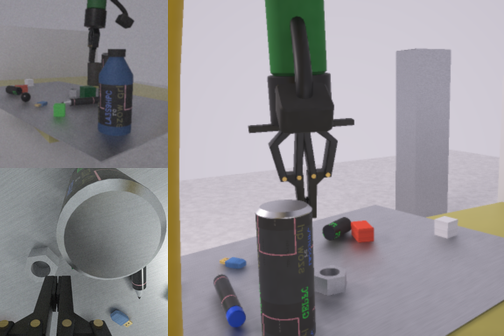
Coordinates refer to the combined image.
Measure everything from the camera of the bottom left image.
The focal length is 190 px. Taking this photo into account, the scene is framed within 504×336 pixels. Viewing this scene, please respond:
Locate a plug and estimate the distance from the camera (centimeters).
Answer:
(120, 318), 29.5 centimeters

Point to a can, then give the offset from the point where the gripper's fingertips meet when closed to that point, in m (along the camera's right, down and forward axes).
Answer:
[109,224], offset (0.030, -0.036, -0.051)

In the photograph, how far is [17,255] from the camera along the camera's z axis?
24.6cm

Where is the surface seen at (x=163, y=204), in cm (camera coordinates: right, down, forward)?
(8.9, -5.3, 21.8)

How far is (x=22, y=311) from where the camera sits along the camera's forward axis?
297 millimetres

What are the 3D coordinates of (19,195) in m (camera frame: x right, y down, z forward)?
(-0.072, -0.063, 0.209)

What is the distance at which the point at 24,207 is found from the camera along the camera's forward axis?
21.5 centimetres

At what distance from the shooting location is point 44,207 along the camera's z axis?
216 millimetres

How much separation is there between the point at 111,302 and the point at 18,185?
20.6cm

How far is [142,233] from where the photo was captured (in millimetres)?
88

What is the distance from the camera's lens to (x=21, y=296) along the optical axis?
0.282m

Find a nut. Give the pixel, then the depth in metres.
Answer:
[39, 271], 0.249 metres

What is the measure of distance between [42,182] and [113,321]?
22.6cm

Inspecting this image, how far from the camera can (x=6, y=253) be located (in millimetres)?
245

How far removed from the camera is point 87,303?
0.952ft
